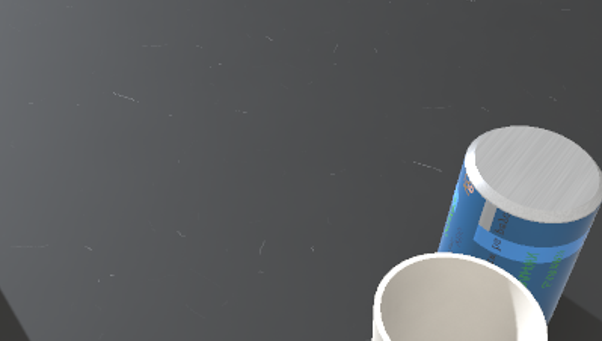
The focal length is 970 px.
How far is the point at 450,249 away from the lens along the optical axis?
0.554 m

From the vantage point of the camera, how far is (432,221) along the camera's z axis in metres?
0.643

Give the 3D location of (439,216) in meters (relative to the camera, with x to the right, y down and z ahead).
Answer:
(0.091, 0.030, 0.647)

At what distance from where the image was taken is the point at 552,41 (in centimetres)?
80.8

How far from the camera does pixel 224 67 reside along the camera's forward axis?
742 mm

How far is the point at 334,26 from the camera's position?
796 millimetres

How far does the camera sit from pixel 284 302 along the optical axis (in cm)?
58.1

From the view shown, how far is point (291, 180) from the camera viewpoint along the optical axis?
658 mm

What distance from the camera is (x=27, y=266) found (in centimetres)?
58.1

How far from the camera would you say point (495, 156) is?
1.730ft
